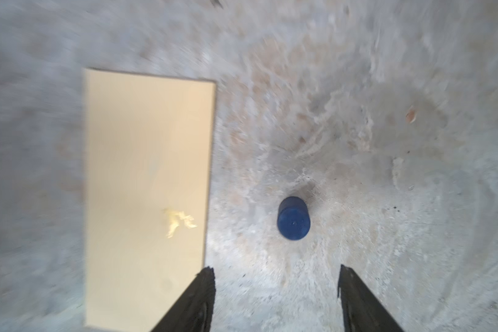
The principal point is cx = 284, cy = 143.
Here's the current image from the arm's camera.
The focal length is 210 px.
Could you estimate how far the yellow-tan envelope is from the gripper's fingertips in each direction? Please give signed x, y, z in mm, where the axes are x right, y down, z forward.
(-111, -57, 82)

